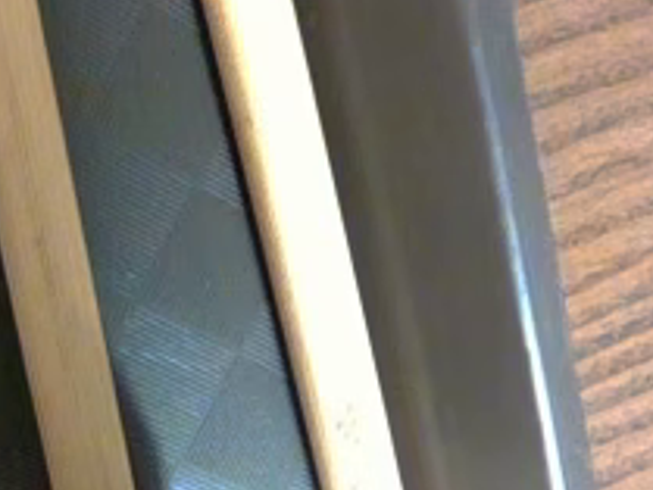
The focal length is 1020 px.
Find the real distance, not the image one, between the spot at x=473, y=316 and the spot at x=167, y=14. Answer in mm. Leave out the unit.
46
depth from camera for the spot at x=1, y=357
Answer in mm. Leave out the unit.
91
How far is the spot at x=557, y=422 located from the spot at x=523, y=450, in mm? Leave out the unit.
6
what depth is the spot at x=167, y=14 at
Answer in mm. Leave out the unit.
94
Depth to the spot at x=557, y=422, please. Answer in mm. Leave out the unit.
123
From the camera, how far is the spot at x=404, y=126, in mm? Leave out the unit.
107
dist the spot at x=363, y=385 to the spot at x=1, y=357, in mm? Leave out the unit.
37
